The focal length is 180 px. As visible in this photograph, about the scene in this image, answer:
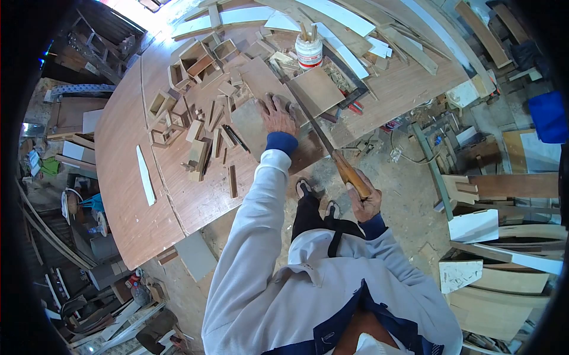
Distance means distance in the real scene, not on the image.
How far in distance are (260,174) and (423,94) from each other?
2.014 ft

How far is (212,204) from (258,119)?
0.327m

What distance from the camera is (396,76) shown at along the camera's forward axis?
0.482 metres

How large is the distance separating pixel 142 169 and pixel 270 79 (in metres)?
0.705

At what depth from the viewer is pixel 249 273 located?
0.246 meters

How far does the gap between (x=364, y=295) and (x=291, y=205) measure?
110.1cm

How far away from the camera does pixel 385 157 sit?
123.5cm

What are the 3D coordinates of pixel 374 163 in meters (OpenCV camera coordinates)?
(0.592, -0.151, 1.249)

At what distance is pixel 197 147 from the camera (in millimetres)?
554

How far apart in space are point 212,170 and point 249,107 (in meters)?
0.248

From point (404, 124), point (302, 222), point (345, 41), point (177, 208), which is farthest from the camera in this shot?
point (404, 124)

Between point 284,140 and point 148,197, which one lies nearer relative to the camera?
point 284,140

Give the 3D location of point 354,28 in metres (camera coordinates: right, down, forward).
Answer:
(0.211, -0.545, 0.435)

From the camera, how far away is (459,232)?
1.155 meters

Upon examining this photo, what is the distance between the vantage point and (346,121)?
0.515 meters

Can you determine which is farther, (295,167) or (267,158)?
(295,167)

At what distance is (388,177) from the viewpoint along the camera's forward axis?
1.251 metres

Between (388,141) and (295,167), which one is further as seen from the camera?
(388,141)

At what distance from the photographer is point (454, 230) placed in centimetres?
115.8

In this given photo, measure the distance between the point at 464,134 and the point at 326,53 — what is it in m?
1.423

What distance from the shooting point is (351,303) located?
186mm

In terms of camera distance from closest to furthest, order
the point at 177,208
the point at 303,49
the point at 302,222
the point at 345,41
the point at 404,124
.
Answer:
the point at 303,49 < the point at 345,41 < the point at 177,208 < the point at 302,222 < the point at 404,124

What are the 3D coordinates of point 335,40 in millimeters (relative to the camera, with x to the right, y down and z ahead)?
(136, -475, 453)
